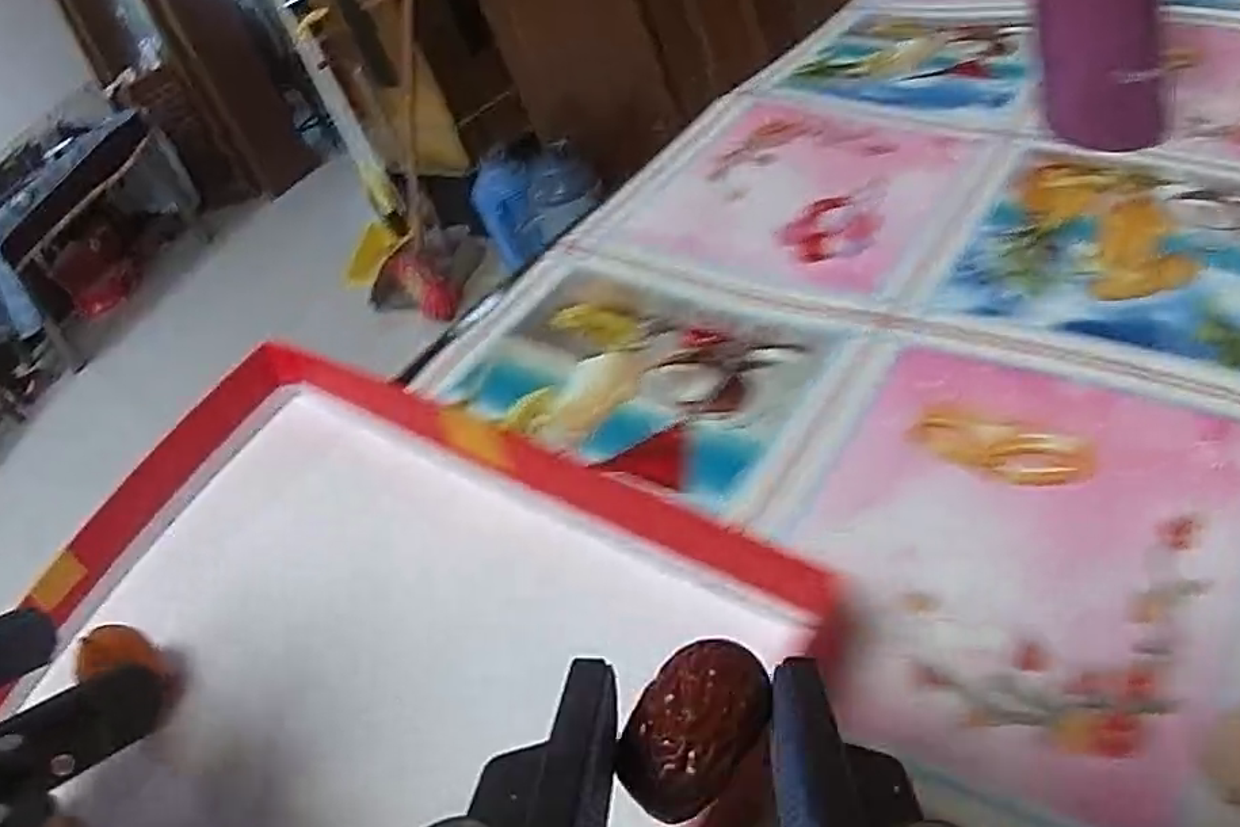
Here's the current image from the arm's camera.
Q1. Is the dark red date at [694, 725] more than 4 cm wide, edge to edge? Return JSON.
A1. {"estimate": false}

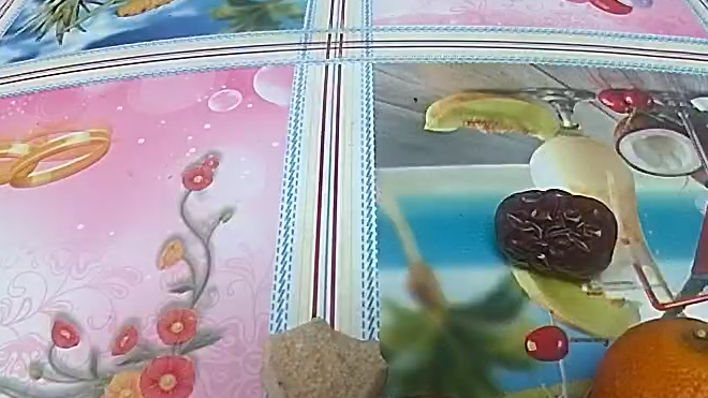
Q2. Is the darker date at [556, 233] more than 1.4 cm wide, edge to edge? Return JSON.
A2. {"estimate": true}

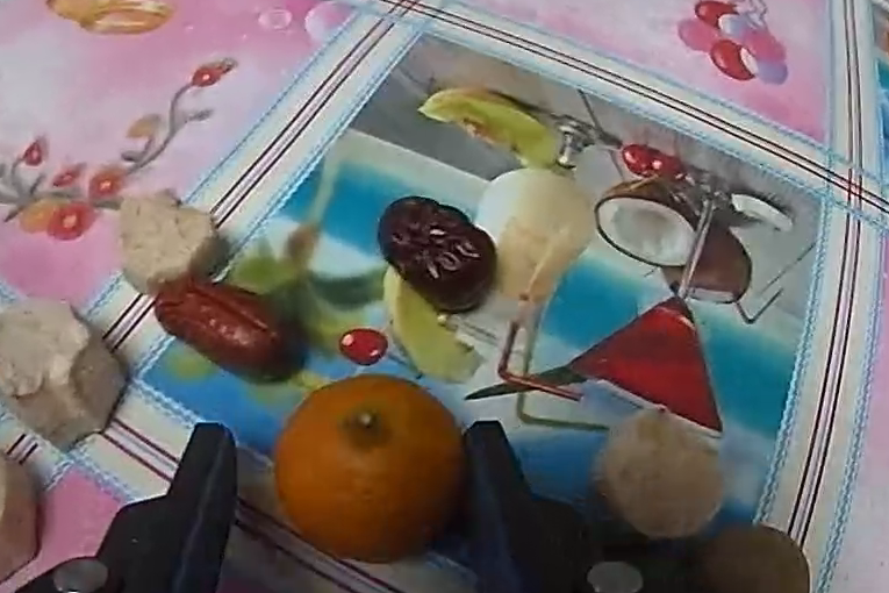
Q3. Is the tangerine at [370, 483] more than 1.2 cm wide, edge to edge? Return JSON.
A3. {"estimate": true}

